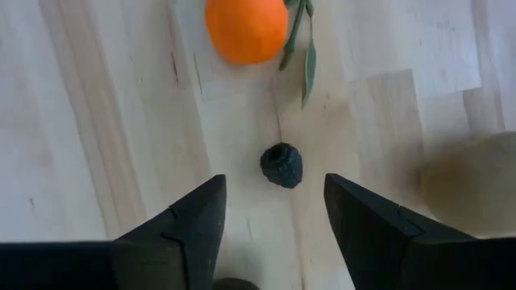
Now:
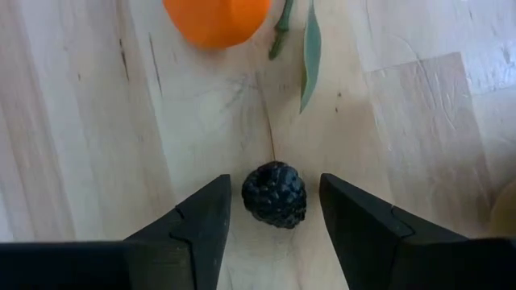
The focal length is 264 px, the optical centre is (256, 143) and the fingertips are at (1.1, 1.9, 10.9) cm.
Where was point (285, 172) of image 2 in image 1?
[290, 151]
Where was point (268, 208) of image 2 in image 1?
[278, 174]
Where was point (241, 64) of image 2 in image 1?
[259, 73]
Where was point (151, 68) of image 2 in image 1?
[194, 75]
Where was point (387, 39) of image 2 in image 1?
[363, 58]
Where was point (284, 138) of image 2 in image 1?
[288, 126]
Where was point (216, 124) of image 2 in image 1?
[241, 116]
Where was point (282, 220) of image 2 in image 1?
[287, 182]
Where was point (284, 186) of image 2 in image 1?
[289, 160]
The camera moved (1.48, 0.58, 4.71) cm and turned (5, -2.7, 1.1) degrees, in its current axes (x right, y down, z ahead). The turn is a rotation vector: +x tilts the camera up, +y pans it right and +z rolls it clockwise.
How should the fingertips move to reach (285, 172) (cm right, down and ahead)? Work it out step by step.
Same point in image 1: (290, 151)
Lens distortion: small
Corrected for the turn = (290, 151) rotated by (-5, 2.7, -1.1) degrees = (303, 174)
Shift in x = 303 − 285 = 18 px
Pixels from centre = 303 − 256 = 47 px
Depth = (focal length × move right − pixels from centre × move ahead) / shift = (264 × 1.48 − 47 × 4.71) / 18 = (390.72 − 221.37) / 18 = 169.35 / 18 = 9.4 cm
Right of the camera = (x − centre x) × depth / focal length = (285 − 256) × 9.4 / 264 = 1.0 cm
Down from the camera = (y − centre y) × depth / focal length = (172 − 143) × 9.4 / 264 = 1.0 cm
From the fingertips = (right, down, depth) − fingertips = (1.0, 1.0, 9.4) − (1.1, 1.9, 10.9) = (-0.1, -0.9, -1.5) cm
Between the fingers? maybe
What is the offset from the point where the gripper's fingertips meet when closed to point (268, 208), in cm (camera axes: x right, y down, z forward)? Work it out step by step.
Same point in image 1: (278, 174)
Lens distortion: small
Corrected for the turn = (278, 174) rotated by (-5, 2.7, -1.1) degrees = (292, 197)
Shift in x = 292 − 268 = 24 px
Pixels from centre = 292 − 256 = 36 px
Depth = (focal length × move right − pixels from centre × move ahead) / shift = (264 × 1.48 − 36 × 4.71) / 24 = (390.72 − 169.56) / 24 = 221.16 / 24 = 9.2 cm
Right of the camera = (x − centre x) × depth / focal length = (268 − 256) × 9.2 / 264 = 0.4 cm
Down from the camera = (y − centre y) × depth / focal length = (208 − 143) × 9.2 / 264 = 2.3 cm
From the fingertips = (right, down, depth) − fingertips = (0.4, 2.3, 9.2) − (1.1, 1.9, 10.9) = (-0.7, 0.4, -1.7) cm
Between the fingers? yes
